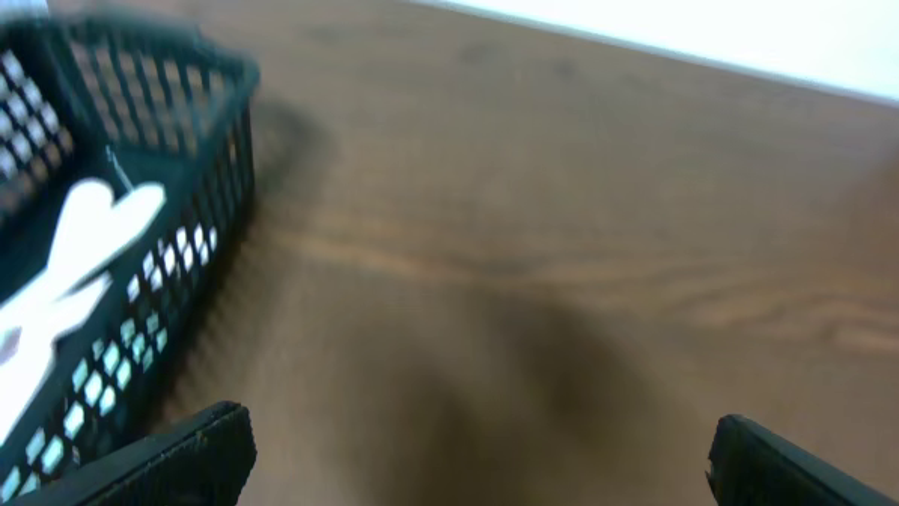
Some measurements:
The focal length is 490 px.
1. Current distance from fingertips to the black container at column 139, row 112? In meters, please. Format: JSON
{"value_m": 0.309}
